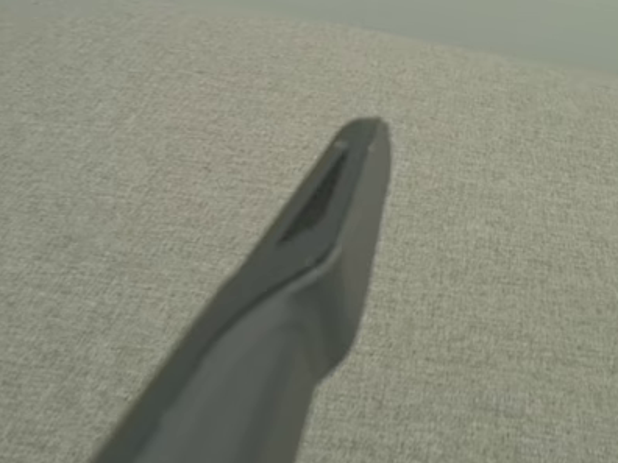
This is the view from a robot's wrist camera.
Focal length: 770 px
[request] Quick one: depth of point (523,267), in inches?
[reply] 11 inches
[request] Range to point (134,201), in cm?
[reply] 32 centimeters
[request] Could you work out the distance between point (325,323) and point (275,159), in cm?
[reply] 26 centimeters
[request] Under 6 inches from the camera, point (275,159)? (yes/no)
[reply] no
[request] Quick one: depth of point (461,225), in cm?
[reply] 30 centimeters
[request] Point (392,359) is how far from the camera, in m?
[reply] 0.26 meters
